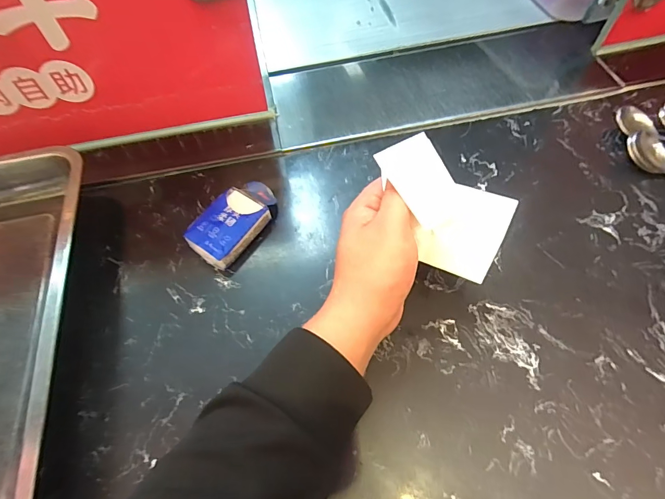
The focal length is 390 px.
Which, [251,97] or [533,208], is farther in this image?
[251,97]

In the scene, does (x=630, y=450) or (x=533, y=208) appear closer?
(x=630, y=450)

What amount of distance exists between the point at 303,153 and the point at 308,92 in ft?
0.303

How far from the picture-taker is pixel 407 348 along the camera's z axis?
33.8 cm

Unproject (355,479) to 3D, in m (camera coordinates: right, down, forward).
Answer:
(0.017, 0.172, 0.288)

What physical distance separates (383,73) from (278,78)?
0.134 meters

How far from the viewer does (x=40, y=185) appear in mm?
404

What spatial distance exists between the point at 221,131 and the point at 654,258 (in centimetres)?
47.0

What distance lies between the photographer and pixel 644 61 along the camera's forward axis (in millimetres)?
542

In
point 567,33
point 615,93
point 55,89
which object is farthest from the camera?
point 567,33

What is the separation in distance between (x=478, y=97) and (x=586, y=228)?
0.195 m

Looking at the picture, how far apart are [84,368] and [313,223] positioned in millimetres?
244

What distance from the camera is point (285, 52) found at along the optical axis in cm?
51.6

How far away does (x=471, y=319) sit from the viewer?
35.0cm

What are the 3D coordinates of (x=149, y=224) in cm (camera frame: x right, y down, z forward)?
(-19.4, -2.6, 40.0)

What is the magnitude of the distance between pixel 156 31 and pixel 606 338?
486 millimetres

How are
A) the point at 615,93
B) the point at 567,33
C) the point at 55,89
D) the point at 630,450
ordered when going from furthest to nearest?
the point at 567,33 → the point at 615,93 → the point at 55,89 → the point at 630,450

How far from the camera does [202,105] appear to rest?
454 mm

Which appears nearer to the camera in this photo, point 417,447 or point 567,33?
point 417,447

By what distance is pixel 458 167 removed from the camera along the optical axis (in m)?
0.433

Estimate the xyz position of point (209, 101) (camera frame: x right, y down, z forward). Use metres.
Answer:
(-0.145, -0.172, 0.450)

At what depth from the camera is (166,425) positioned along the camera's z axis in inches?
12.02

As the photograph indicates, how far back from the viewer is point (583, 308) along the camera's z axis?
353 millimetres
